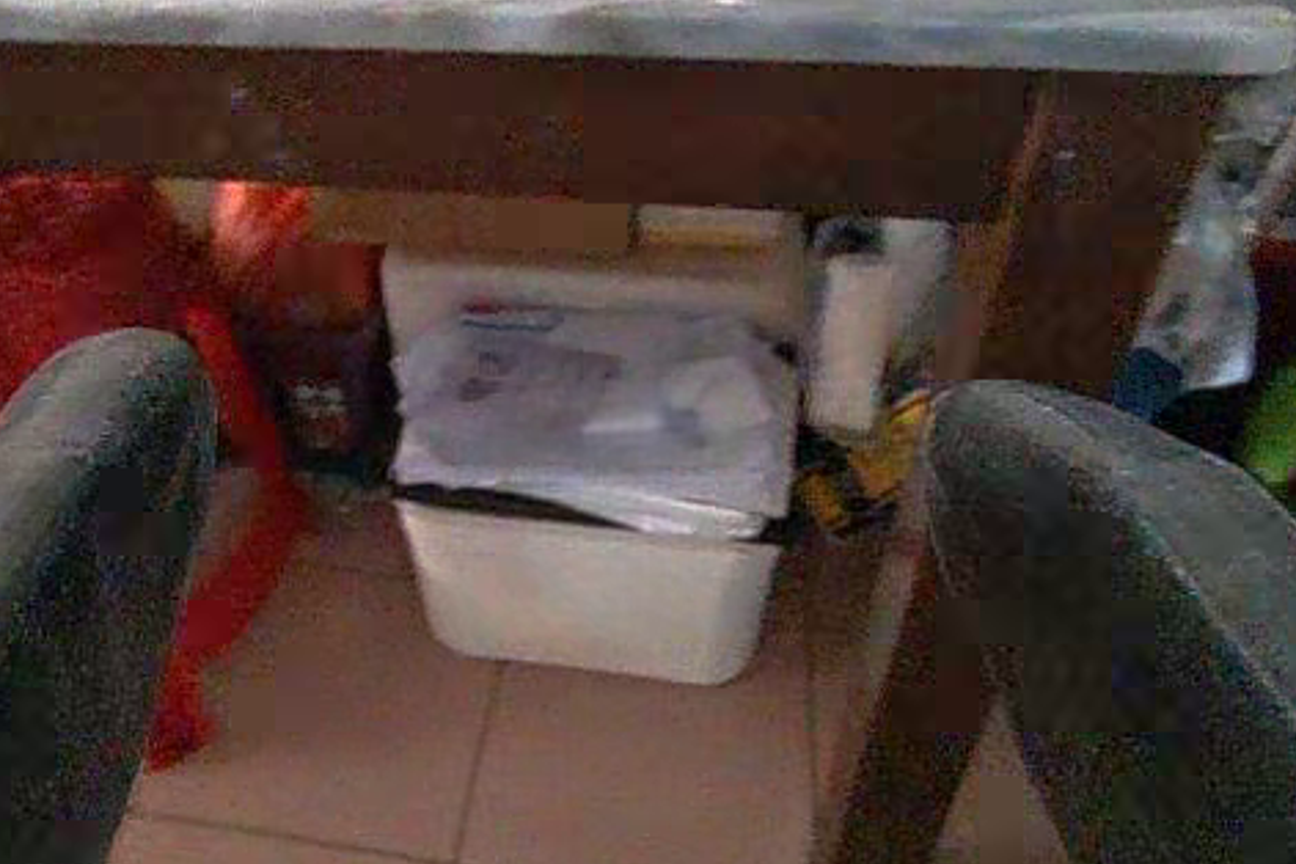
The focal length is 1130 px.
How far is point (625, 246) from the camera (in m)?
0.957
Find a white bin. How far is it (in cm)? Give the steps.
Location: (515, 590)
Opposite edges: (418, 575), (760, 618)
Size in pixels = sqrt((760 - 418)^2 + (618 - 575)^2) = 345 px
True size ≈ 29.2 cm
Depth = focal length * true size / size in pixels = 1130 * 29.2 / 345 = 95.6 cm
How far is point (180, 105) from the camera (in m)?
0.447
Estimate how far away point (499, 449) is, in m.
0.871
